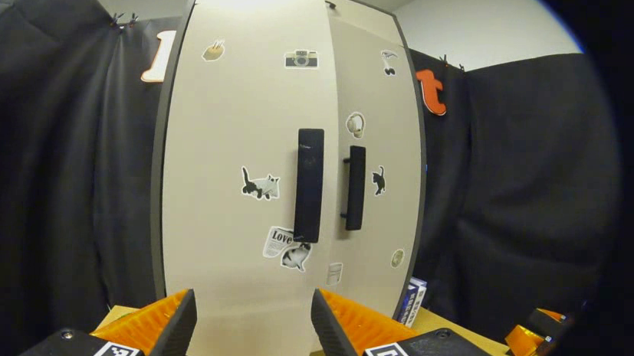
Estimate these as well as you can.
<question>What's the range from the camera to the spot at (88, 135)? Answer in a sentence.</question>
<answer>The distance between the lens and the spot at (88, 135) is 22.0 inches.</answer>
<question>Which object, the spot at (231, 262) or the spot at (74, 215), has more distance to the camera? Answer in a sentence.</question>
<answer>Of the spot at (231, 262) and the spot at (74, 215), the one with the larger depth is the spot at (74, 215).</answer>
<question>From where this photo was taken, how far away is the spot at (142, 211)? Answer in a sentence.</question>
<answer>From where the picture was taken, the spot at (142, 211) is about 26.7 inches away.</answer>
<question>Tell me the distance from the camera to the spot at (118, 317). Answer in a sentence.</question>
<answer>From where the picture was taken, the spot at (118, 317) is about 18.7 inches away.</answer>
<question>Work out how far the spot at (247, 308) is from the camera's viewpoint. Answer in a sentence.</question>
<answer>The z-distance from the camera to the spot at (247, 308) is 12.3 inches.</answer>
